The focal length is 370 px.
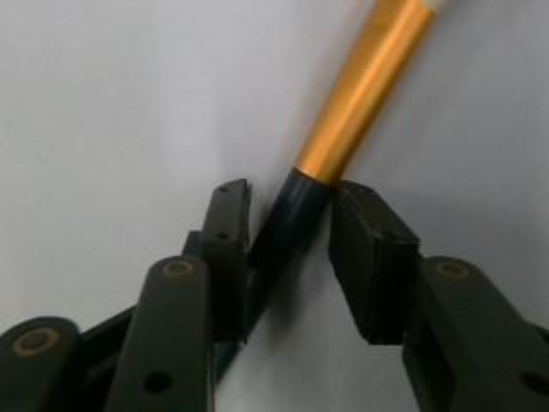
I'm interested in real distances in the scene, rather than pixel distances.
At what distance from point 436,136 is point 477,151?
0.039 feet

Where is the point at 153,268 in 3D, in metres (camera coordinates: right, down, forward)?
(-0.022, 0.011, 0.066)

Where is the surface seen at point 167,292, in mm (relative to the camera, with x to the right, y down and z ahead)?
(-18, 14, 60)

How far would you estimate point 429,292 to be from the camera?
0.064 metres

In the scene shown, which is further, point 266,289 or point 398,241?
point 266,289

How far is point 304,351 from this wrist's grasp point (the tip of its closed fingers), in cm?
4.1

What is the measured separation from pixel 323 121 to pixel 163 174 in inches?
1.92

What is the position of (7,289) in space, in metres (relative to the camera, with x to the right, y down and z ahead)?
(-0.091, 0.029, 0.121)

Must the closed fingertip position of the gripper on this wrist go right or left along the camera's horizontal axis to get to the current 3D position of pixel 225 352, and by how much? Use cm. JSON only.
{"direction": "left", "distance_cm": 1.9}

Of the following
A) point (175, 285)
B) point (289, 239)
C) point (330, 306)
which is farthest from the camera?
point (330, 306)

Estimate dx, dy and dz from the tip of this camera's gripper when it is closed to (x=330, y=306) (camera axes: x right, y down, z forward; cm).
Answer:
(1.3, 2.5, 0.3)

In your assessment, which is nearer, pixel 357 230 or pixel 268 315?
pixel 357 230

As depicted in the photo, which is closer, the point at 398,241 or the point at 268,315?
the point at 398,241

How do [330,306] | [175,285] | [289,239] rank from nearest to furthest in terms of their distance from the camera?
[175,285]
[289,239]
[330,306]

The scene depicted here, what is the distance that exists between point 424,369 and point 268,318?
59 millimetres

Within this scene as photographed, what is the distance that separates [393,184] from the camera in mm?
107

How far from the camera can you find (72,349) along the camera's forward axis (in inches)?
2.06

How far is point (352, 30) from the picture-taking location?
0.320 ft

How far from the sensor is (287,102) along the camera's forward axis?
103 millimetres

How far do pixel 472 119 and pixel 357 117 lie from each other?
32mm

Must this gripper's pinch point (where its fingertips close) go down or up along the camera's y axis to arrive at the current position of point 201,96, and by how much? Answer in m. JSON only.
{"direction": "up", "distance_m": 0.037}

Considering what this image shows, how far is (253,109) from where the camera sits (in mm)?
103

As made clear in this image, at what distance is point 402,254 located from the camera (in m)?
0.072

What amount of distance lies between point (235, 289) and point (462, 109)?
7.7cm

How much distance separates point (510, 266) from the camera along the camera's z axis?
0.363 ft

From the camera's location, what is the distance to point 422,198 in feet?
0.351

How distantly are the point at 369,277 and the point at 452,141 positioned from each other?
0.171 feet
